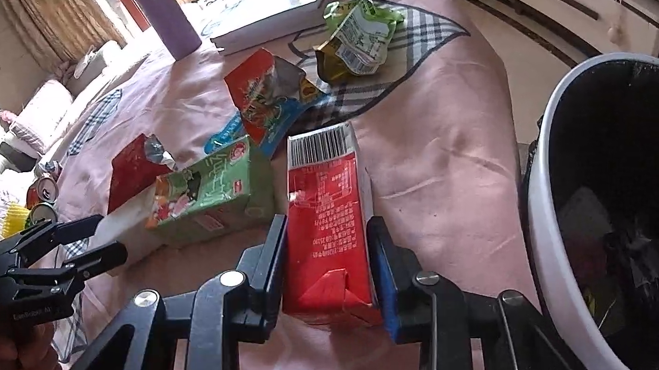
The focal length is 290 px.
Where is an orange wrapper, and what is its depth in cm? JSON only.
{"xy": [262, 92], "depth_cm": 21.7}
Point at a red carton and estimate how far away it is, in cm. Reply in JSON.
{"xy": [327, 216], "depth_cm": 10.5}
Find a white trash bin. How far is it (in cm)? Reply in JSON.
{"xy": [553, 202], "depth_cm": 9.2}
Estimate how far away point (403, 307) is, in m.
0.07
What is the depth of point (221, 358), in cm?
4.8
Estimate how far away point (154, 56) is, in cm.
60.5
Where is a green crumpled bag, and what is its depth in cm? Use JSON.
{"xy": [358, 41], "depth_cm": 23.0}
